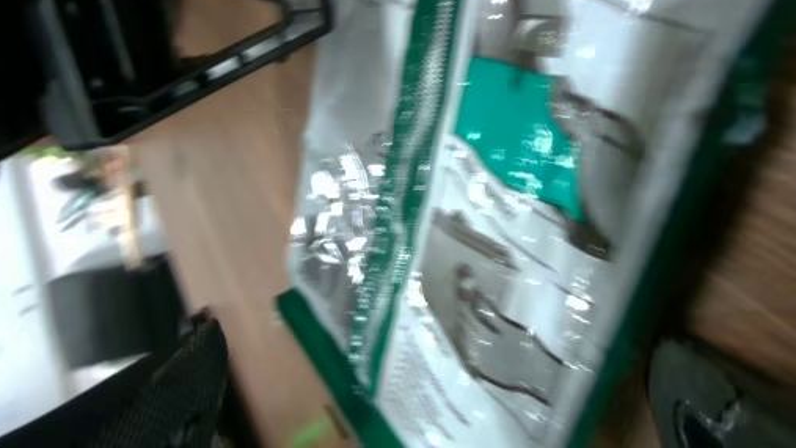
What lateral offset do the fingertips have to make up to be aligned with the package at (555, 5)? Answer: right: 0.8 in
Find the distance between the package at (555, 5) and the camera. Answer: 3.5 in
